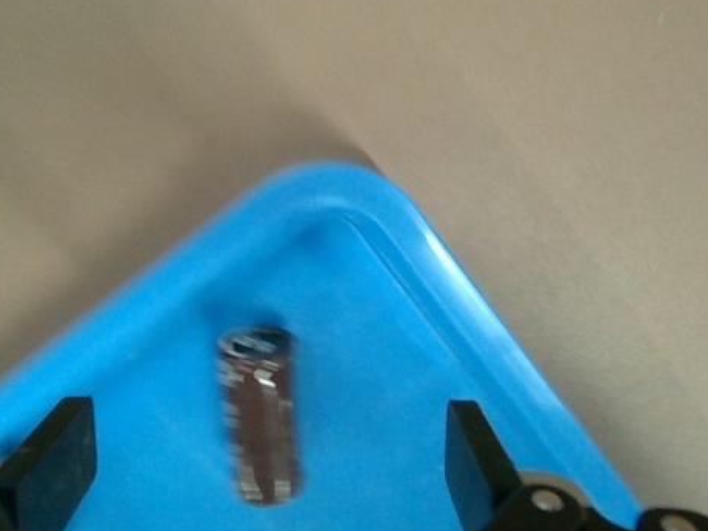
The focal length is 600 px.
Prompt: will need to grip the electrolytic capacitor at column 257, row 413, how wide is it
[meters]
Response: 0.025

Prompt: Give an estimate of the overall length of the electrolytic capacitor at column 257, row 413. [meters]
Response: 0.065

